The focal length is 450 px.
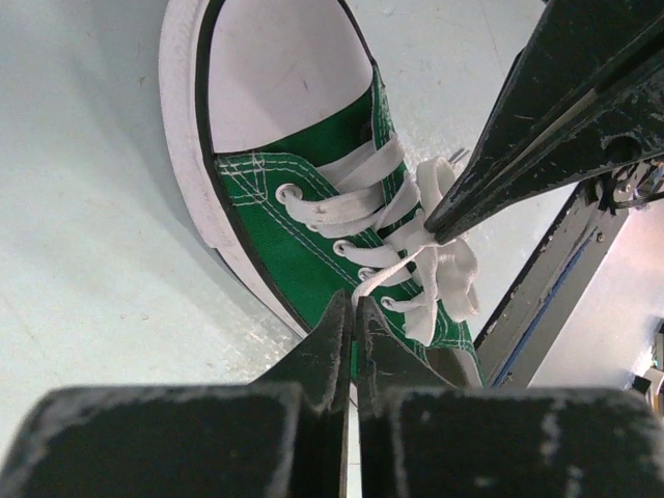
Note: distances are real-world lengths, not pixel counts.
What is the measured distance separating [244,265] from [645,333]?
761 mm

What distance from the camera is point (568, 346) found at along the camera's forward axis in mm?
477

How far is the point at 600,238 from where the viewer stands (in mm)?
448

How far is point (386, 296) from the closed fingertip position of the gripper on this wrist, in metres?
0.047

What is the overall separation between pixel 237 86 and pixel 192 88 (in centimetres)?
1.4

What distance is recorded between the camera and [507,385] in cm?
40.3

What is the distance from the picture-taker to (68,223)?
0.522ft

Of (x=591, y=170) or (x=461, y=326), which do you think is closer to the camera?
(x=591, y=170)

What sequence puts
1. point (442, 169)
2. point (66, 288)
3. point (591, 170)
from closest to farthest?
point (591, 170), point (66, 288), point (442, 169)

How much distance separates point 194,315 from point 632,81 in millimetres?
176

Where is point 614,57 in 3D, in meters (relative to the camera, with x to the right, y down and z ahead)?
(0.061, -0.042, 0.092)

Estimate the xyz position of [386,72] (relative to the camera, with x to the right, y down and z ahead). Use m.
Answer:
(0.028, -0.090, 0.226)

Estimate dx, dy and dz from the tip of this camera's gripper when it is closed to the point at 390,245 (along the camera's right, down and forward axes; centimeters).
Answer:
(1.6, -2.0, 3.0)

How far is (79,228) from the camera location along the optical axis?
16.1 centimetres

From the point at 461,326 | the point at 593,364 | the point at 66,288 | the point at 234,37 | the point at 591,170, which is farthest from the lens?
the point at 593,364

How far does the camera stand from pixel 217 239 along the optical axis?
0.174 m

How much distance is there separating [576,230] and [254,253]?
360mm

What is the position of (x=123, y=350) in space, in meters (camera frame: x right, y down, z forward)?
(-0.082, 0.040, 0.182)

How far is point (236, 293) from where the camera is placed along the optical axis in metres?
0.207

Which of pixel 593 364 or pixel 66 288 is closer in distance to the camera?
pixel 66 288

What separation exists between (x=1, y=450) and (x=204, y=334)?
0.259ft

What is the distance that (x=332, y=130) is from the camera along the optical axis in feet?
0.531

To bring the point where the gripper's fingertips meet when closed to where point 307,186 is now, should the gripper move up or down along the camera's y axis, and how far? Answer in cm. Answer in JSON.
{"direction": "up", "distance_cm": 4.1}

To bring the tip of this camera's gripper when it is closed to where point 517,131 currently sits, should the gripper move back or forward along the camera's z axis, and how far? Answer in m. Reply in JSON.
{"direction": "back", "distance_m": 0.027}

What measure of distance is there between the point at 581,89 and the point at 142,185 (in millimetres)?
147

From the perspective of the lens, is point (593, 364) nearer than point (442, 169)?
No

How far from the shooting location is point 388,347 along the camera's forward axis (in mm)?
96
